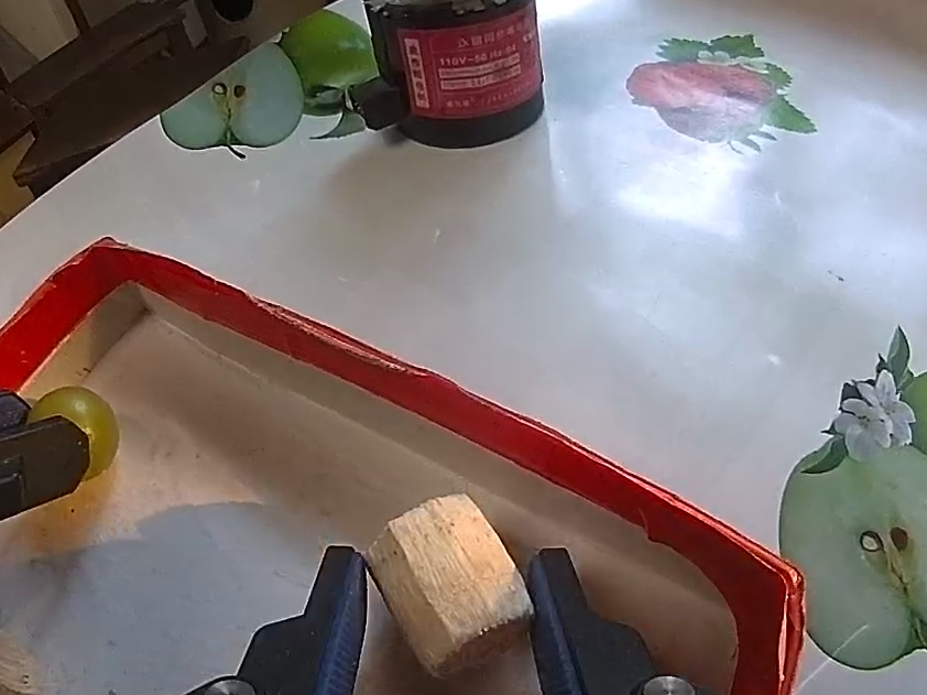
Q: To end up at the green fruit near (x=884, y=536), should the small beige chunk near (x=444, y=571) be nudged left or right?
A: right
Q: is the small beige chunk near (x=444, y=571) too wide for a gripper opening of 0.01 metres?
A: Yes
